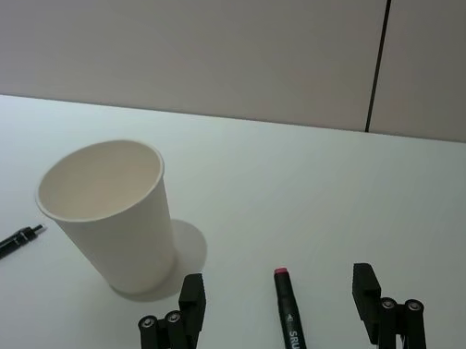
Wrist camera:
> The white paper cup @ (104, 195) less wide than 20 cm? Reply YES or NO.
YES
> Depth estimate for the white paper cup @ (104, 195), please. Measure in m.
Roughly 0.299 m from the viewpoint.
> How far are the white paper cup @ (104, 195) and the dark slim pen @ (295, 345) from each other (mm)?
The distance is about 192 mm.
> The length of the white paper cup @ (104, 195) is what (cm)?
close to 12.2 cm
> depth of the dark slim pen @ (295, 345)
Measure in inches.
That's 10.4 in.
